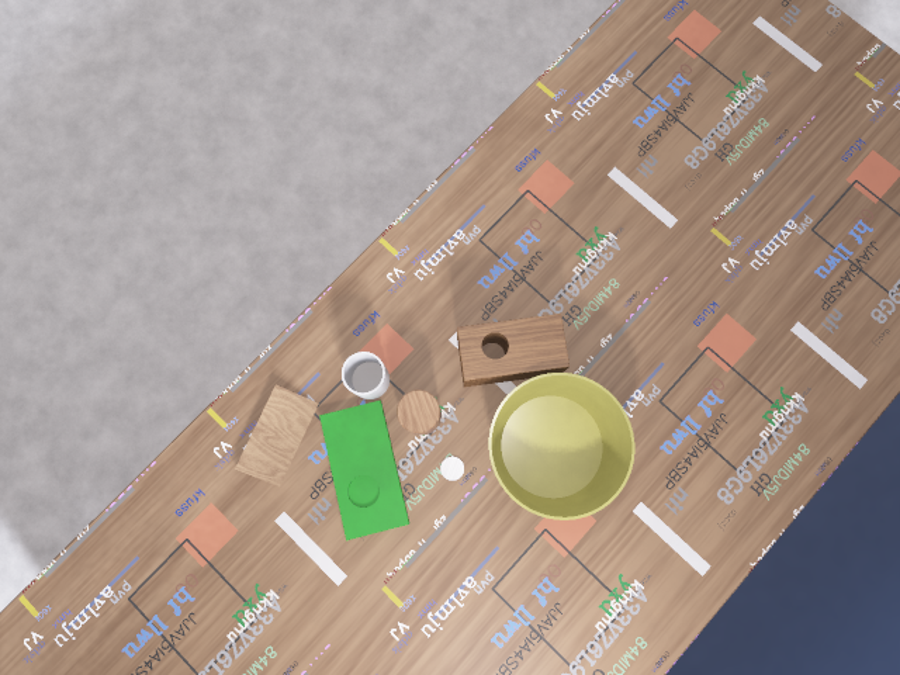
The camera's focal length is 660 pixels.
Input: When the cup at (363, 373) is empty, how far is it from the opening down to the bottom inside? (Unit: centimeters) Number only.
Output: 5.3
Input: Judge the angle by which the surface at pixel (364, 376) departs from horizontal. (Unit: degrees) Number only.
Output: 0
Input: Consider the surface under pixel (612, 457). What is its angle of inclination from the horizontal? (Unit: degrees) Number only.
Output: 76
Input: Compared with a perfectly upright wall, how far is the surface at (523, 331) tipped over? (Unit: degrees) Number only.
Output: 90
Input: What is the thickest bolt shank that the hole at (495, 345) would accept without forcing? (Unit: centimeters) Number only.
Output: 2.8
